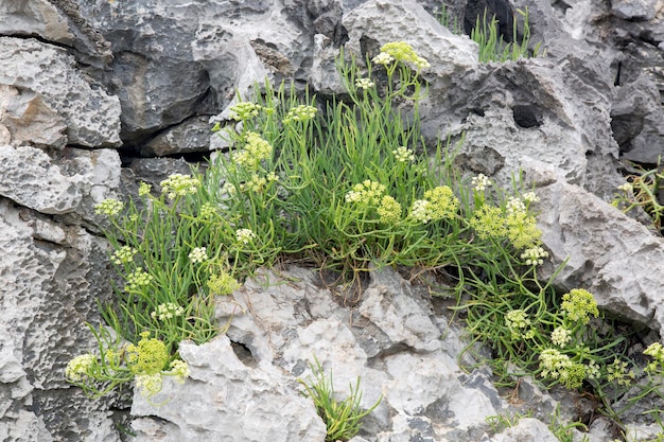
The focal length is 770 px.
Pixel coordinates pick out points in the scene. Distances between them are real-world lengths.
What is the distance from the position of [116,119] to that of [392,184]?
1.46 meters

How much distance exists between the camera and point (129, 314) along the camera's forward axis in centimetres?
347

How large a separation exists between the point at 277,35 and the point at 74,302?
1832 millimetres

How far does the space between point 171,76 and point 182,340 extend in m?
1.69

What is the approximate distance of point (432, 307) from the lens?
3.74 metres

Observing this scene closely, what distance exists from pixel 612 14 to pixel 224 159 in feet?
9.52

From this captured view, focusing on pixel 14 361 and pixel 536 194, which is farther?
pixel 536 194

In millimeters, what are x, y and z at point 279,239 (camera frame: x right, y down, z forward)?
(-255, 88, 3721)

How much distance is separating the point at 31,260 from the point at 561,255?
7.89 ft

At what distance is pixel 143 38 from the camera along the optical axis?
4.23 metres

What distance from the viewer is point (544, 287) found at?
3.60m

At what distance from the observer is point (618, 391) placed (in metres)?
3.58

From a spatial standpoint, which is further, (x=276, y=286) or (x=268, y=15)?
(x=268, y=15)

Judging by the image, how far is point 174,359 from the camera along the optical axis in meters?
3.34

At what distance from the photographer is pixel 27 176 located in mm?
3428

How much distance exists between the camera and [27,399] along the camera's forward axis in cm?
316

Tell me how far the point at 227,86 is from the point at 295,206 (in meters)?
0.96

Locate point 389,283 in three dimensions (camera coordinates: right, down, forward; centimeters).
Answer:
(28, 30, 368)

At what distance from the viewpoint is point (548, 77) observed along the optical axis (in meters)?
3.95

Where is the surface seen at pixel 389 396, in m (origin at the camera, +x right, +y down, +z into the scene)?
(0.25, 0.75, 3.25)

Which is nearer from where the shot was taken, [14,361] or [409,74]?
[14,361]
